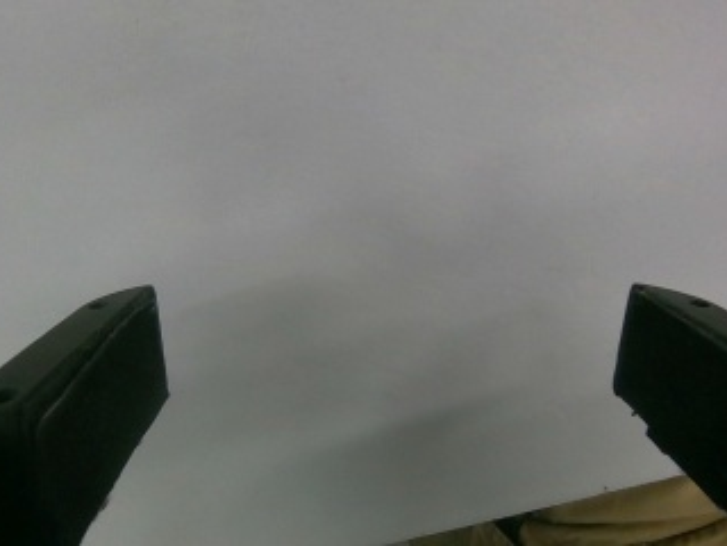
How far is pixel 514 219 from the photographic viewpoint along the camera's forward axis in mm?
157

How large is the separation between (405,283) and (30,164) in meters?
0.119

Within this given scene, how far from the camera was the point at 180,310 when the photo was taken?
0.502 ft

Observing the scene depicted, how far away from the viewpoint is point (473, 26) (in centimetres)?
14.6

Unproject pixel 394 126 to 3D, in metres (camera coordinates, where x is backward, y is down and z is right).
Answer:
(-0.149, -0.044, 0.009)

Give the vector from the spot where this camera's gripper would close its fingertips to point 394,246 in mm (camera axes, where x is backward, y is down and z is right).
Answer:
(-42, -16, 5)

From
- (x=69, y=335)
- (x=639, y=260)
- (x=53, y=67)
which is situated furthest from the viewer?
(x=639, y=260)

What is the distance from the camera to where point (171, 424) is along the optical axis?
160mm

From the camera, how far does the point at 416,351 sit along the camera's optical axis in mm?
163

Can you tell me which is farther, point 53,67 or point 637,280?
point 637,280

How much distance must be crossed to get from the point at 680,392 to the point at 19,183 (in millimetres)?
172

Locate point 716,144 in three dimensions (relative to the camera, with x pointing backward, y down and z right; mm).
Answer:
(-159, -40, 111)

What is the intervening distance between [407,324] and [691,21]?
0.125 meters

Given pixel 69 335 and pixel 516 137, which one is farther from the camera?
pixel 516 137

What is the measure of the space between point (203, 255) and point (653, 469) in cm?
17.2

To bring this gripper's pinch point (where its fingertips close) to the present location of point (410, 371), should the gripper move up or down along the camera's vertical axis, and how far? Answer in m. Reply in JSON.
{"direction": "down", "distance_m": 0.025}

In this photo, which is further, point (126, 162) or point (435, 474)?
point (435, 474)

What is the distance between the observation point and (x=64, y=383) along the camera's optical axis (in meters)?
0.061

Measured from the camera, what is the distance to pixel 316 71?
144mm

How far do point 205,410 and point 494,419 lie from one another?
0.097 meters

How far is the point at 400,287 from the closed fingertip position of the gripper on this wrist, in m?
0.045

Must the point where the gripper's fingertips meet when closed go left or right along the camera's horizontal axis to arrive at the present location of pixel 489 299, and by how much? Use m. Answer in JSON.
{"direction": "right", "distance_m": 0.036}

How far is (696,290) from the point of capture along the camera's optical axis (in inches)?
6.61

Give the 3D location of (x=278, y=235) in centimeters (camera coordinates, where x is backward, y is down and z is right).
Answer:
(-15.2, -1.2, -2.6)

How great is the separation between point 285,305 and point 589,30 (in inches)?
4.88

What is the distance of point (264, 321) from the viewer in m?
0.156

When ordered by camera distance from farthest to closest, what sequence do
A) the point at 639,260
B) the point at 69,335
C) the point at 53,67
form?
the point at 639,260, the point at 53,67, the point at 69,335
